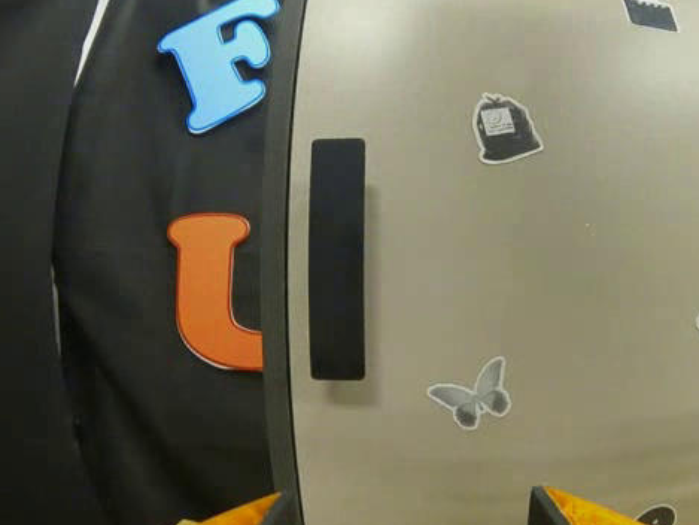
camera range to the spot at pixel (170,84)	0.884 meters
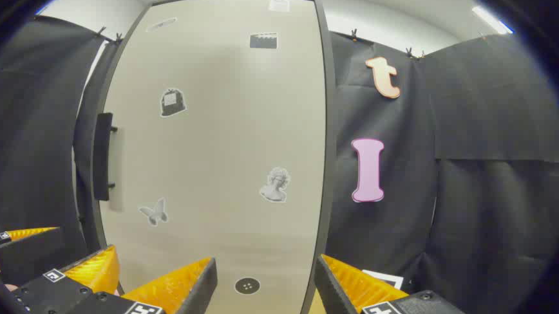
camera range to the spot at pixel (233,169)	0.254 meters
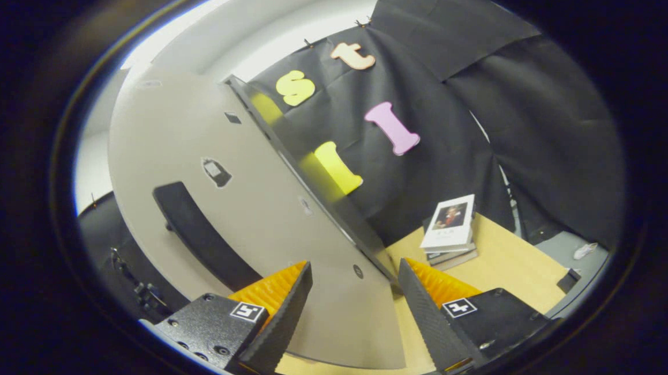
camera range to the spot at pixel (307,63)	0.729 meters
